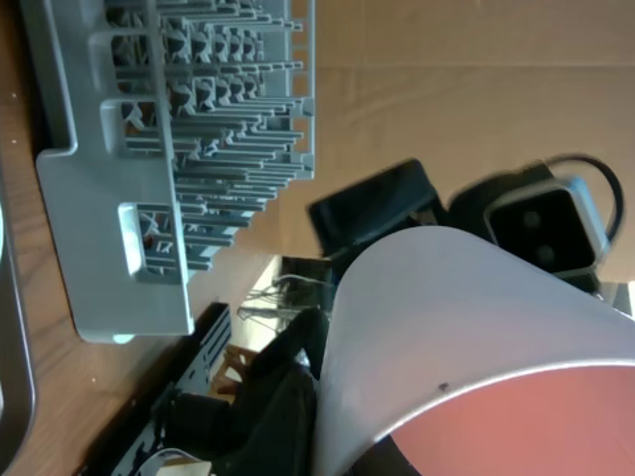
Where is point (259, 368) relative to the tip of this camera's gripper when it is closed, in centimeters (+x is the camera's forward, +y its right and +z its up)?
(36.9, -6.1, -10.7)

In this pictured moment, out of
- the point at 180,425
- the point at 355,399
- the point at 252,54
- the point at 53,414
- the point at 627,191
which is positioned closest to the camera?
the point at 355,399

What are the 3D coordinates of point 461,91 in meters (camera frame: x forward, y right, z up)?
(0.793, 0.265, 0.270)

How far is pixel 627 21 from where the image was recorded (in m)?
0.707

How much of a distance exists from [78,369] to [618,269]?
0.940 metres

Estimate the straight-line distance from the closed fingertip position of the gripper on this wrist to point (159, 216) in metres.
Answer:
0.251

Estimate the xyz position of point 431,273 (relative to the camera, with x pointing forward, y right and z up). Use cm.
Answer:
(9.2, 2.4, -0.7)

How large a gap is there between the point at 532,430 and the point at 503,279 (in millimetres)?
44

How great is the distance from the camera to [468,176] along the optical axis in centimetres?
84.5

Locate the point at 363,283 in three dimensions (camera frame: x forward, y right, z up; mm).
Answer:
(106, 11, -11)

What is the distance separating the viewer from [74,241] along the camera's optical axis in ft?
1.047

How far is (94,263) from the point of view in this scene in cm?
32.5

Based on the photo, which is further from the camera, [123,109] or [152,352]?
[152,352]

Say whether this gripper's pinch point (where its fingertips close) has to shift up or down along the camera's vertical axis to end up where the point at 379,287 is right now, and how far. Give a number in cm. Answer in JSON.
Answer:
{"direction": "up", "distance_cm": 2.3}

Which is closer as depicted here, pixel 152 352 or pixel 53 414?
pixel 53 414

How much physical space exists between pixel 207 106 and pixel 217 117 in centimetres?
3.7

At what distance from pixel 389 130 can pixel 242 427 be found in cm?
62.2

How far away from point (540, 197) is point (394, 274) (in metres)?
0.131

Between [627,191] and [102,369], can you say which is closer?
[102,369]

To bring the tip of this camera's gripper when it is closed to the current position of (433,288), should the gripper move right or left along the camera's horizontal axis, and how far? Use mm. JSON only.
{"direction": "right", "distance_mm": 24}

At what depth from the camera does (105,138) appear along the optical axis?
11.34 inches

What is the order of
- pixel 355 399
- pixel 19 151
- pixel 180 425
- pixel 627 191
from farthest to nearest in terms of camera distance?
pixel 627 191 > pixel 180 425 > pixel 19 151 > pixel 355 399

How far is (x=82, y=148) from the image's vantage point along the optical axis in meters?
0.291

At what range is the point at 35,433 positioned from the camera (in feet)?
1.031

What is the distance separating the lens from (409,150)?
33.39 inches

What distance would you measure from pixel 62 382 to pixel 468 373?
1.227ft

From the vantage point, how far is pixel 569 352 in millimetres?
58
